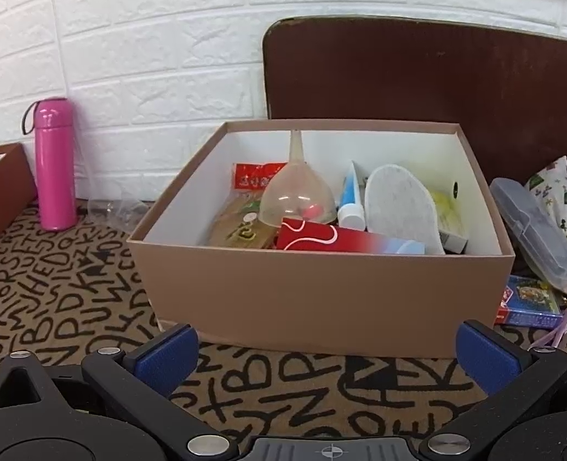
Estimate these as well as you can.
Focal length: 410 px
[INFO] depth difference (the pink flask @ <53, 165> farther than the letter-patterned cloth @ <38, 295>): 3.6 inches
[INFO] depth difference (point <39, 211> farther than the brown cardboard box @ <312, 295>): 12.4 inches
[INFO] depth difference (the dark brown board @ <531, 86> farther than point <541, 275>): 2.7 inches
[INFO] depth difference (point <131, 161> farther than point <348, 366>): 10.3 inches
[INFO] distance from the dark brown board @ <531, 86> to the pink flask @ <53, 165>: 26.3 inches
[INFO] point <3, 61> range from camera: 20.9 inches
